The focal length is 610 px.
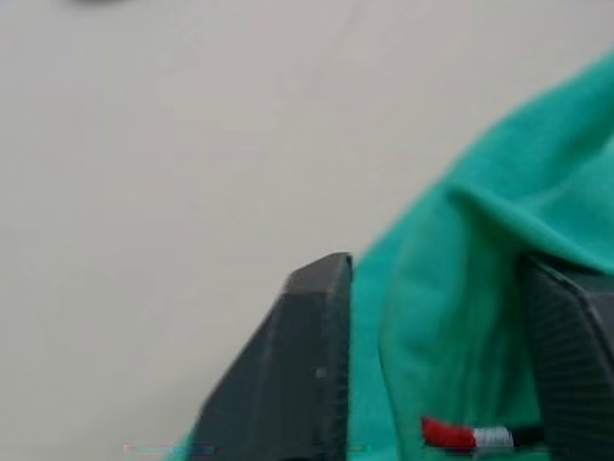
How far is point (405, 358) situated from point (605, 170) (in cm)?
4.2

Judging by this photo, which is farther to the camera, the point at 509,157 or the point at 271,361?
the point at 509,157

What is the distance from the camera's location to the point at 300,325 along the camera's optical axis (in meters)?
0.07

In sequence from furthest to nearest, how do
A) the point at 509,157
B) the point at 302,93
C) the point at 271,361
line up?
the point at 302,93 > the point at 509,157 > the point at 271,361

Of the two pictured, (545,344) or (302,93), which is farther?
(302,93)

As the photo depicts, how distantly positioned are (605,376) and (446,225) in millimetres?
37

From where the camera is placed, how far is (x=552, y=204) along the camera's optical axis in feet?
0.30

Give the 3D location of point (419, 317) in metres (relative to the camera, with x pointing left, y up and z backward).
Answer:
(-0.018, -0.014, -0.094)

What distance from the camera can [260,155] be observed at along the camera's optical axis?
1.020ft

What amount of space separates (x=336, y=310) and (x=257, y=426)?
0.02 meters

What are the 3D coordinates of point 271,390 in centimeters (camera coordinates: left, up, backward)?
(0.4, -1.7, -6.7)

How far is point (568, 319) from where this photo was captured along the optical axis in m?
0.07

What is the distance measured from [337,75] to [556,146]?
250mm

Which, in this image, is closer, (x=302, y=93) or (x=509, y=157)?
(x=509, y=157)

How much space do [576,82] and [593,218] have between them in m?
0.04

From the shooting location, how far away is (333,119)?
310 mm

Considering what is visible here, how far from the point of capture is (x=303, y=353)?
7.0 centimetres

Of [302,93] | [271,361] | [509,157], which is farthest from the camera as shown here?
[302,93]

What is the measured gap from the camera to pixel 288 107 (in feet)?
1.10

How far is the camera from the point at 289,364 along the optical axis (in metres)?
0.07

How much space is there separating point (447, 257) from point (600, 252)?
0.02 meters

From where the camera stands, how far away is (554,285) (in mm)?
76

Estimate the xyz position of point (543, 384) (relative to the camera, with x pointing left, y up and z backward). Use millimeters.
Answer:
(-32, -21, -79)
